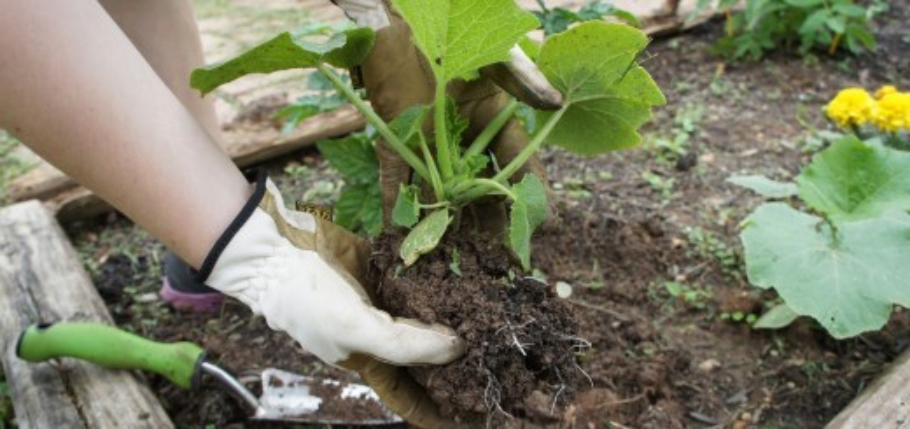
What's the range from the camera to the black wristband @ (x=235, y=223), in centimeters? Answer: Depth: 81.9 centimeters.
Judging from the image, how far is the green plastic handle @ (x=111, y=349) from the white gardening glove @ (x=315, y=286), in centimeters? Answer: About 26.0 centimeters, straight-line.
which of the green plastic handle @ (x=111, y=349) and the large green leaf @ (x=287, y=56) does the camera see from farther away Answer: That would be the green plastic handle.
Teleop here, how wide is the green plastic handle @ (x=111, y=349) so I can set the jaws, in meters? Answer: That'd be about 0.031 meters.
